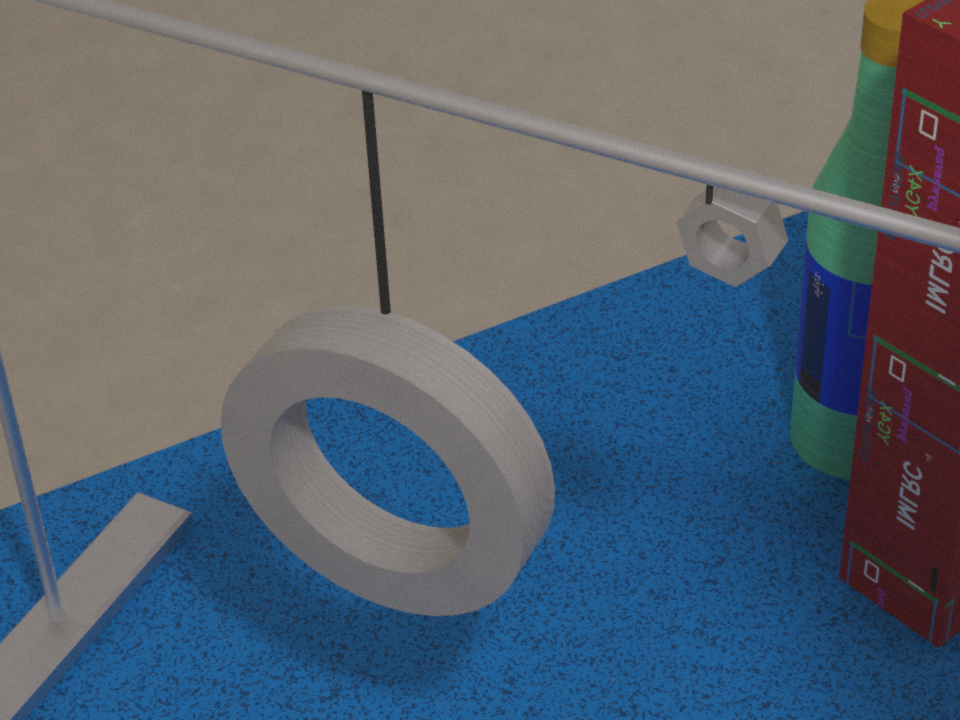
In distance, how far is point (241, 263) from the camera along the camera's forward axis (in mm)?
2501

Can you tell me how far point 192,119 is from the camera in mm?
2737

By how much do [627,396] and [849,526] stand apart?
156 millimetres

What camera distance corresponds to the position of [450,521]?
3.106ft

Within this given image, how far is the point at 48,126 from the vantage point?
107.72 inches

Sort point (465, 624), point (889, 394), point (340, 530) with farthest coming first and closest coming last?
1. point (465, 624)
2. point (889, 394)
3. point (340, 530)

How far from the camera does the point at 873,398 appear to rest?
0.835 metres

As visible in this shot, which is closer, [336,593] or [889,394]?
[889,394]

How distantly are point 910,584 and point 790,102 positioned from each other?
75.08 inches

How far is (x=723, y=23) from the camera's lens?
286.8 cm

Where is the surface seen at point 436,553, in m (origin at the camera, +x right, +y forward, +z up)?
(-0.015, 0.716, -0.067)

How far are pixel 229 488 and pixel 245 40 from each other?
376mm

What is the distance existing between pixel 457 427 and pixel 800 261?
46.5cm

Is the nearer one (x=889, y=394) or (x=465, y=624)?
(x=889, y=394)

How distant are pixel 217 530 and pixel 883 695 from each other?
0.305 m

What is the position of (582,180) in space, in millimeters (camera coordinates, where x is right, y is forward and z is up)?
(128, 2604, 224)

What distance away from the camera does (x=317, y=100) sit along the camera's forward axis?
276.0cm

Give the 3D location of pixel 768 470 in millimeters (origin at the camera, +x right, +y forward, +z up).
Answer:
(134, 964, -51)

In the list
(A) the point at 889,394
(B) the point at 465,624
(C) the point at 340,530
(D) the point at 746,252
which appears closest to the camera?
(D) the point at 746,252

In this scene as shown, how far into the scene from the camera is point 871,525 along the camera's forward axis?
875 millimetres

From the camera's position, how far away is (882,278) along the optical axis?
0.797m

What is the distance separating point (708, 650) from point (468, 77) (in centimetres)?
197.4
